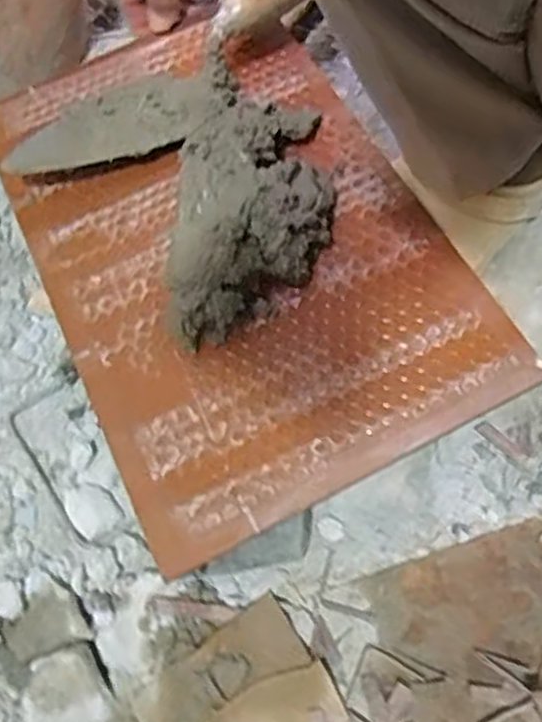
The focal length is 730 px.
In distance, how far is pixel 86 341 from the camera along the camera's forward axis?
1.544 feet

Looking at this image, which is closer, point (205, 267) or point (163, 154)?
point (205, 267)

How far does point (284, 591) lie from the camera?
0.457 meters

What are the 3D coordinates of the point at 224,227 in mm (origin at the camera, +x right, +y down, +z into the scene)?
(-27, -78, 421)

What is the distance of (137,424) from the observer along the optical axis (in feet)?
1.463

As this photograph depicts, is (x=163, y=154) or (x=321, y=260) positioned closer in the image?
(x=321, y=260)

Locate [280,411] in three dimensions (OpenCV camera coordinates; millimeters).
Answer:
(6, 30, 436)

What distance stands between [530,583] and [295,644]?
14.4cm

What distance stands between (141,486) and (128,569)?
68 millimetres

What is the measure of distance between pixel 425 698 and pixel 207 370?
22.6 cm

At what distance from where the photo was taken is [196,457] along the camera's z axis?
431mm

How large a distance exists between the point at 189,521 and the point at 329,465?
0.085 m

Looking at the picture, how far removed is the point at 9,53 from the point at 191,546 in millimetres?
405

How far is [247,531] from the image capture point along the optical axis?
0.412 m

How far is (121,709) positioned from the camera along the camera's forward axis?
0.437m

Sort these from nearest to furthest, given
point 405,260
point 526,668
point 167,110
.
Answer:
point 526,668
point 405,260
point 167,110

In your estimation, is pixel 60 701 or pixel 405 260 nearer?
pixel 60 701

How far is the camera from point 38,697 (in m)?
0.425

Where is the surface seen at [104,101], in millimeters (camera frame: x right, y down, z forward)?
(-125, -195, 543)

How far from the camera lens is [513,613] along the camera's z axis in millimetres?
436

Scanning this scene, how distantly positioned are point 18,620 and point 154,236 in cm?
25.8

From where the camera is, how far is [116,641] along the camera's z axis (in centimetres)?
44.5

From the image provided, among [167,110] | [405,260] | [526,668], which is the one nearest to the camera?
[526,668]
